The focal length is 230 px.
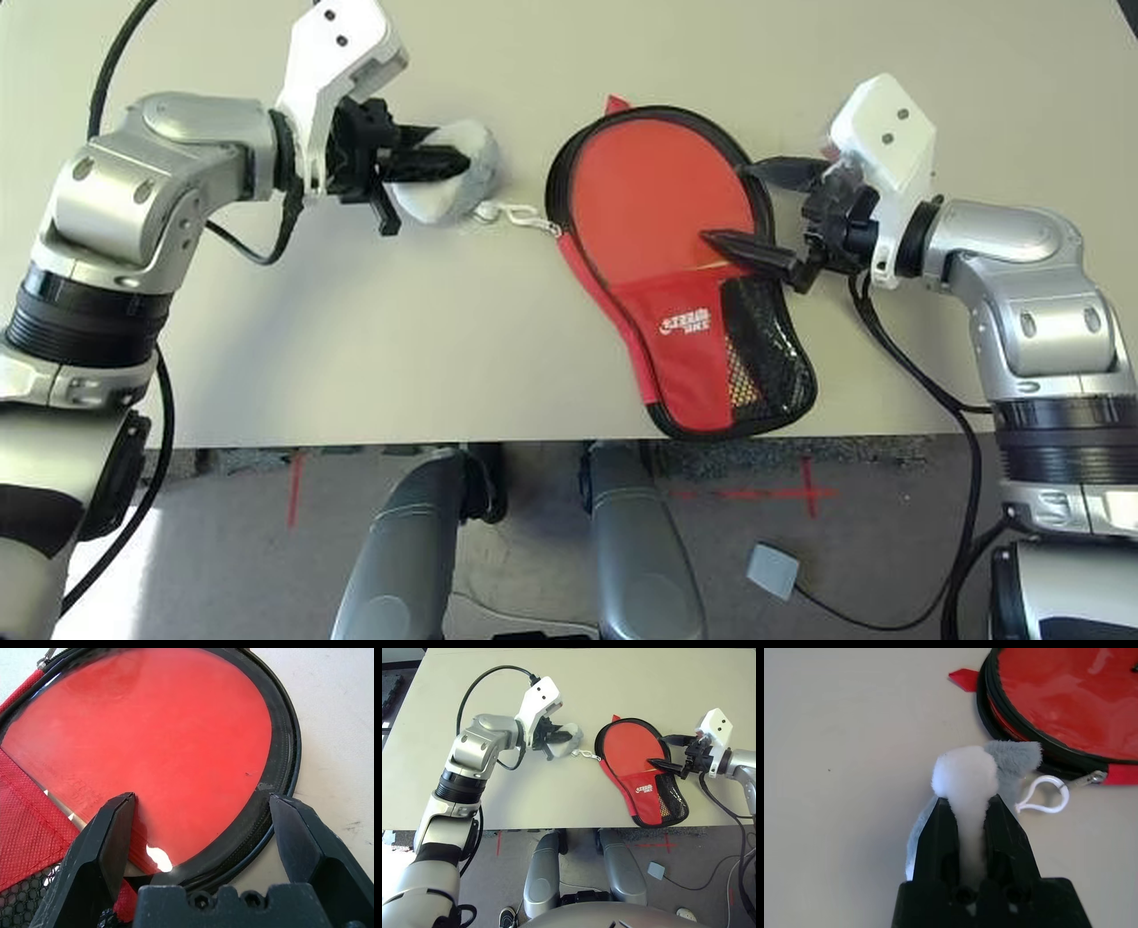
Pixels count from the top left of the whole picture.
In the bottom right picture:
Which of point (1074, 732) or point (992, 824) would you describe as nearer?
point (992, 824)

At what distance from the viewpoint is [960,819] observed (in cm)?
10.7

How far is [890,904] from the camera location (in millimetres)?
140

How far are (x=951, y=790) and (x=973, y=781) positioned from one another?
0.038ft

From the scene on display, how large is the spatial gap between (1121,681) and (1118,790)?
0.114 m

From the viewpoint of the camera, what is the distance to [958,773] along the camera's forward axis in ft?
0.369

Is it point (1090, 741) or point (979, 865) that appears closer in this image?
point (979, 865)

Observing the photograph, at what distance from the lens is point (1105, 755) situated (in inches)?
7.13

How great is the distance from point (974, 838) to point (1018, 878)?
0.114 feet

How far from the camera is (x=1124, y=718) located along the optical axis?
0.198 metres

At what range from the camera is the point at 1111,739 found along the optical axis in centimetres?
19.0

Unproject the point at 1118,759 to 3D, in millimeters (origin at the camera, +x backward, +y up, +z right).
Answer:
(-171, 22, 125)

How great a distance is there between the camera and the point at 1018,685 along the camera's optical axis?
0.215m

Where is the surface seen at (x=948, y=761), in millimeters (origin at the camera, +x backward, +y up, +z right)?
(-117, 14, -1)

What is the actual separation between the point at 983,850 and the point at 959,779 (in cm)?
3.5

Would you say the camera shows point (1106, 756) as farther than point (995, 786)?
Yes

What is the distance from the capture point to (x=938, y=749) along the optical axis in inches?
7.35
